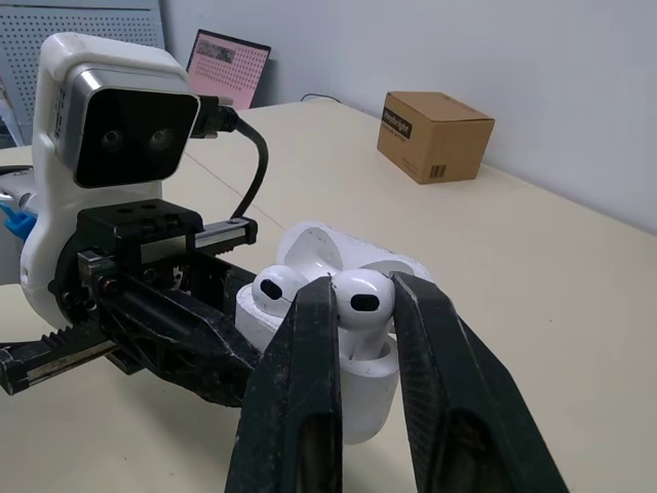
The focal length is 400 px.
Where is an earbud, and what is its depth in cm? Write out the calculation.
Pixel: (274, 288)
Endpoints: (260, 310), (290, 268)
Span in pixels = √((290 - 260)² + (310 - 268)²) = 52 px
Actual span ≈ 1.4 cm
Distance from the camera = focal length × actual span / span in pixels = 400 × 1.4 / 52 = 10.8 cm
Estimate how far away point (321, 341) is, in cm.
7.0
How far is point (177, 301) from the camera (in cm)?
12.1
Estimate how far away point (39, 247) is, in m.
0.15
